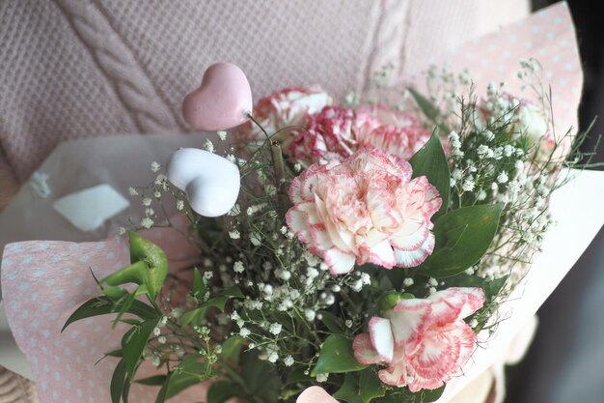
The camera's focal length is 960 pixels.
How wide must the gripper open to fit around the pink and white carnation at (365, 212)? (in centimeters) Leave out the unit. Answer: 6.8
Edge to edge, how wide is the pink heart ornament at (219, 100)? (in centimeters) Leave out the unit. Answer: 3.8
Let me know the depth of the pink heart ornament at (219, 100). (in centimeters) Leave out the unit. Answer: 48.9
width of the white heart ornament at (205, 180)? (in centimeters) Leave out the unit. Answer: 3.7
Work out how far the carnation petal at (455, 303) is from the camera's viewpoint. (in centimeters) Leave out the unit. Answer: 45.6
